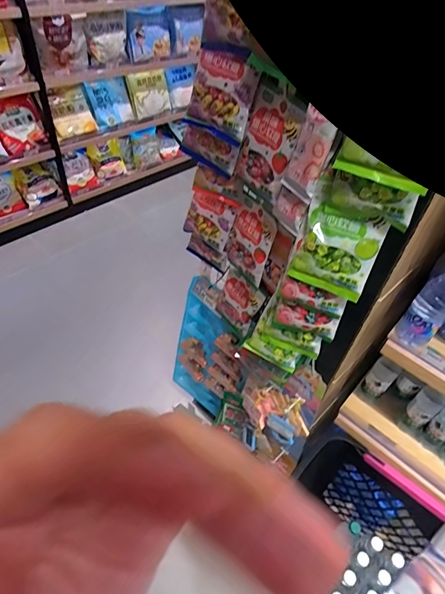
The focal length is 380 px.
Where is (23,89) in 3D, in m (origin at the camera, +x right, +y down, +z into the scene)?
(-1.081, -1.124, 2.040)

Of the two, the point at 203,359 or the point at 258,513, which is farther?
the point at 203,359

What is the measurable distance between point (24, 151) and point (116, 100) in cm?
70.8

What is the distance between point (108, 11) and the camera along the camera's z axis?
2254 millimetres

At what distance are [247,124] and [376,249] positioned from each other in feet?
1.107

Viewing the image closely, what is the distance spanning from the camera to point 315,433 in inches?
48.70

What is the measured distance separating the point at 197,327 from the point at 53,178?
1.738 meters

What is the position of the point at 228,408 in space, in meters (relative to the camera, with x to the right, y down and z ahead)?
(0.019, 0.373, 1.253)

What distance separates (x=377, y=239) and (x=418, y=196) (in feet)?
0.304

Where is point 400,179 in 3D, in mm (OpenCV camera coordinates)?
(245, -160, 515)

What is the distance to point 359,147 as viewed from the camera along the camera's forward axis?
1.720 feet

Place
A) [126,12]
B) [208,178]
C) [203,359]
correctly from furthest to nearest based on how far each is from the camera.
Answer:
[126,12] > [203,359] > [208,178]

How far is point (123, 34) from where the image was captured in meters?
2.354

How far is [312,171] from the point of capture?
594 millimetres

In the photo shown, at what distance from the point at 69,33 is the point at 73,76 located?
0.218 metres

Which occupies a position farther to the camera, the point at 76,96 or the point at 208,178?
the point at 76,96

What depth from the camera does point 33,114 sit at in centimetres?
216.7

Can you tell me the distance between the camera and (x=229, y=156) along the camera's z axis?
77.1 cm

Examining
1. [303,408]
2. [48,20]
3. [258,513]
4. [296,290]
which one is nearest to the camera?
[258,513]

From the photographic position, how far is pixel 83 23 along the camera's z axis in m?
2.146

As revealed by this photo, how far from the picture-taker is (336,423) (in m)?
1.120

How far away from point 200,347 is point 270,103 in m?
0.834

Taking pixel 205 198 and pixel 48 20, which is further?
pixel 48 20
